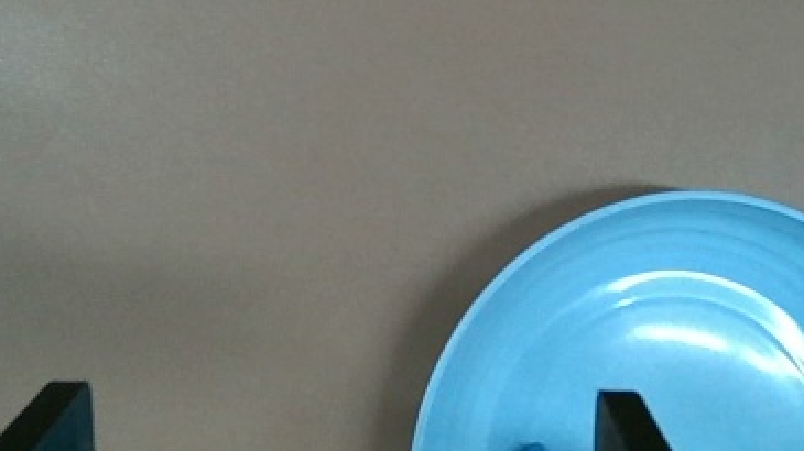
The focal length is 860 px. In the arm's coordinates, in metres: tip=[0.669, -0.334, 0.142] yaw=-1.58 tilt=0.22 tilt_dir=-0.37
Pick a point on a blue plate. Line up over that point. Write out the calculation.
Blue plate: pixel (800, 383)
Spot straight below the gripper: (340, 327)
Offset right in the picture ≈ 0.167 m
Offset up in the picture ≈ -0.025 m
Picture right, in the arm's axes = (cos(yaw), sin(yaw)) = (cos(-1.58), sin(-1.58)) = (-0.009, -1.000)
Picture up, in the arm's axes = (-sin(yaw), cos(yaw)) = (1.000, -0.009)
Move = offset right × picture right + offset up × picture up = 0.167 × (-0.009, -1.000) + (-0.025) × (1.000, -0.009) = (-0.027, -0.167) m
New position = tip + move = (0.669, -0.334) + (-0.027, -0.167) = (0.642, -0.501) m
Length of the move = √((-0.027)² + (-0.167)²) = 0.169 m
Lined up already (within 0.02 m)? 0.169 ≥ 0.02, so no
